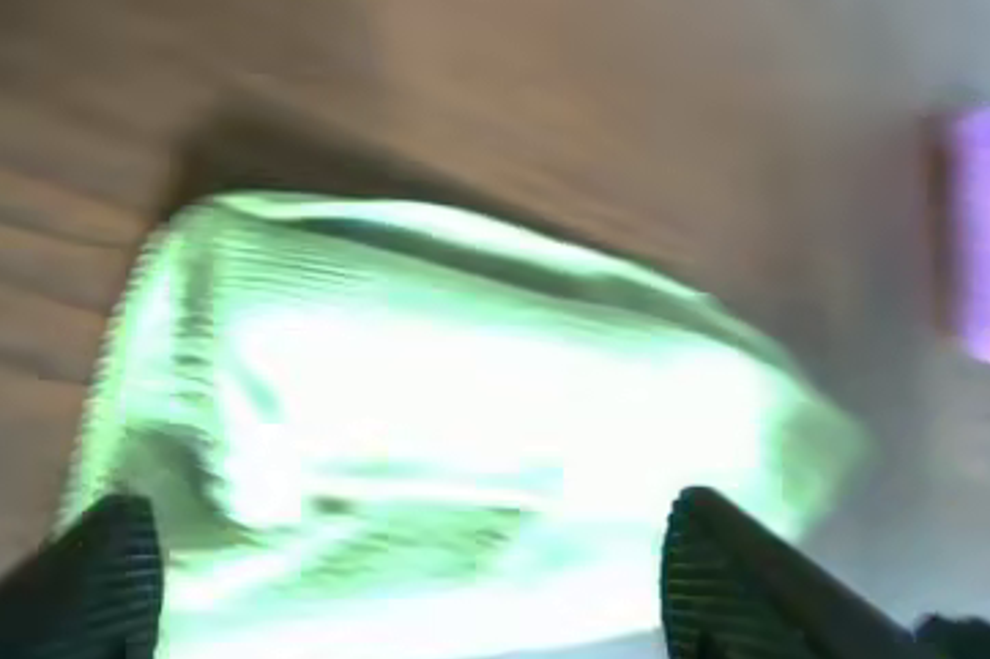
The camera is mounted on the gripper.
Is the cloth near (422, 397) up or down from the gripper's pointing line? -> down
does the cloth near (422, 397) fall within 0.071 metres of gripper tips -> no
